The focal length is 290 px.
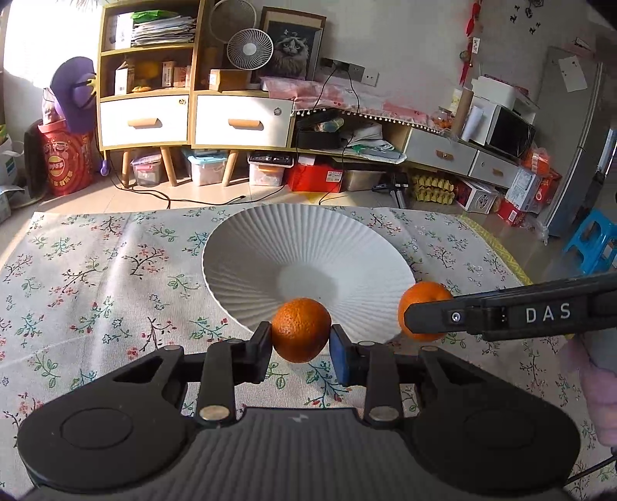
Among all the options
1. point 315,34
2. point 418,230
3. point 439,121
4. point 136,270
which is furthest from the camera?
point 439,121

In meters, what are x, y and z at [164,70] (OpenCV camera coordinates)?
(-0.531, -0.759, 0.847)

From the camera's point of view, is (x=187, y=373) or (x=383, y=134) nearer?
(x=187, y=373)

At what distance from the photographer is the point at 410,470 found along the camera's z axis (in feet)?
0.131

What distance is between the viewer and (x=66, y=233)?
0.290 metres

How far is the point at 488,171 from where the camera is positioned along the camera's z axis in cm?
134.0

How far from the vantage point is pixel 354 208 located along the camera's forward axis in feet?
1.450

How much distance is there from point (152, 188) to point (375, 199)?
3.219 ft

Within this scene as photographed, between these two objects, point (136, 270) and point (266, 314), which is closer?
point (266, 314)

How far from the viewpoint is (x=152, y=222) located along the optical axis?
335 millimetres

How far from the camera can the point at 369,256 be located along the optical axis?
31.8 centimetres

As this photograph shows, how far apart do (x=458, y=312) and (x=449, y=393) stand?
7.4 centimetres

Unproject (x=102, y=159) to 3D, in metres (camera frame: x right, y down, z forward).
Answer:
(-0.836, -0.442, 0.951)

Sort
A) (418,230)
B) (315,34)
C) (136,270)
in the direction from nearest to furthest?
(136,270), (418,230), (315,34)

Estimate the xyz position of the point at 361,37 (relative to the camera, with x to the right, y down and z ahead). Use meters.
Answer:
(0.288, -1.069, 1.020)

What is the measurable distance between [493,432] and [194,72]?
111.0 cm

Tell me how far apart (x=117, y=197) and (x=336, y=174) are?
3.033 ft

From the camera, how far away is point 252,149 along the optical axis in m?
1.056

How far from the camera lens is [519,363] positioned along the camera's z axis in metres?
0.244

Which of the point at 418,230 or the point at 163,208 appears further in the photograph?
the point at 163,208

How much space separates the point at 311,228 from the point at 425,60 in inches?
56.59

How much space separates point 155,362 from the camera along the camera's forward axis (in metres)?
0.087
